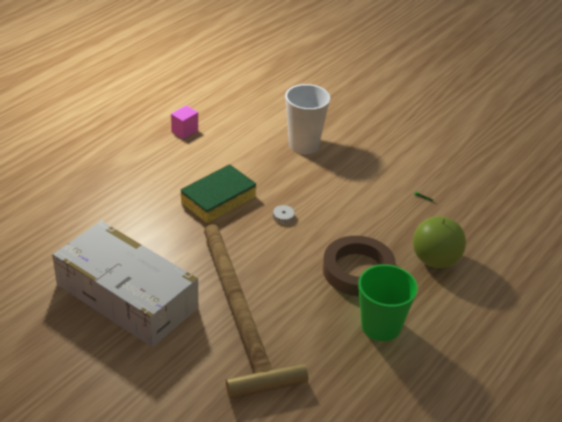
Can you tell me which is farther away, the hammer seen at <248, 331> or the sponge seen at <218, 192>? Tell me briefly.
The farther one is the sponge.

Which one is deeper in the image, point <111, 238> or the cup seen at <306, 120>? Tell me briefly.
the cup seen at <306, 120>

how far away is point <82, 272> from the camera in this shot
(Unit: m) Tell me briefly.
Close to 1.37 m.

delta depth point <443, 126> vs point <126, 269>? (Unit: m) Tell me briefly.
That's about 0.42 m.

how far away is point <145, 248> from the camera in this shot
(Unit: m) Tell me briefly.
Around 1.41 m.

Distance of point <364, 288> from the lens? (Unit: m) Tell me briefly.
Depth: 1.38 m.

